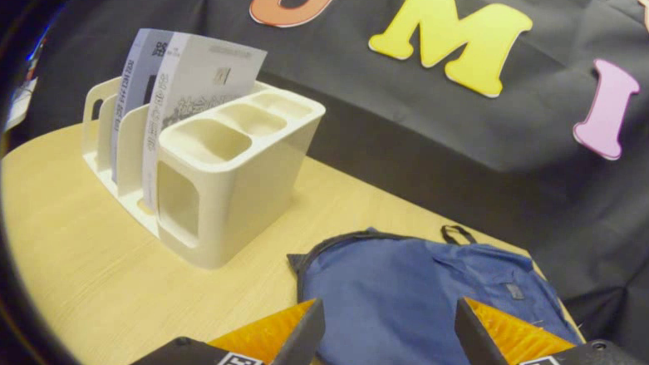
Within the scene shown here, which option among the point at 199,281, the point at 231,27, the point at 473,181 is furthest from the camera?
the point at 231,27

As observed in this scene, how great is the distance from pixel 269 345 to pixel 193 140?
0.245 meters

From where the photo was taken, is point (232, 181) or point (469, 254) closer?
point (232, 181)

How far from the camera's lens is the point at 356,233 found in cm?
36.2

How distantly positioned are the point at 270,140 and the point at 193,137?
9.3cm

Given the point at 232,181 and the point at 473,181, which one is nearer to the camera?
the point at 232,181

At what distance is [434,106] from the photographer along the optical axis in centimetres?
55.0

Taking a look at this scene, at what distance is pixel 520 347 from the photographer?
6.4 cm

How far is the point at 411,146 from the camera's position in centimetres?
58.6

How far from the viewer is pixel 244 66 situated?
327 millimetres

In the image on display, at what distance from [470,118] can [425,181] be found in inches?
8.09

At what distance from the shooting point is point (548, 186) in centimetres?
48.1

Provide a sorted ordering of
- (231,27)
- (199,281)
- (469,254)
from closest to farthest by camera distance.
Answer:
1. (199,281)
2. (469,254)
3. (231,27)

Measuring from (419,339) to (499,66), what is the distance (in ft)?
2.103

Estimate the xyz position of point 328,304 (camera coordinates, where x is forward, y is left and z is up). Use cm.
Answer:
(23.4, 0.3, -13.4)

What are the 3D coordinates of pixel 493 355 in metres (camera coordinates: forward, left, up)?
(0.065, -0.058, -0.077)

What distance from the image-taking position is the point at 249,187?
26.3cm

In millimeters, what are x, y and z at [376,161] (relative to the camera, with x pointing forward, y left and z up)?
(633, -124, 57)

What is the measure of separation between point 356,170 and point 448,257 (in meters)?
0.373

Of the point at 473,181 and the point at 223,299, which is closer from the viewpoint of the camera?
the point at 223,299

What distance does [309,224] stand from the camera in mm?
427

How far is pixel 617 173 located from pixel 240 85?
2.907ft

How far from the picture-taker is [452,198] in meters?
0.595
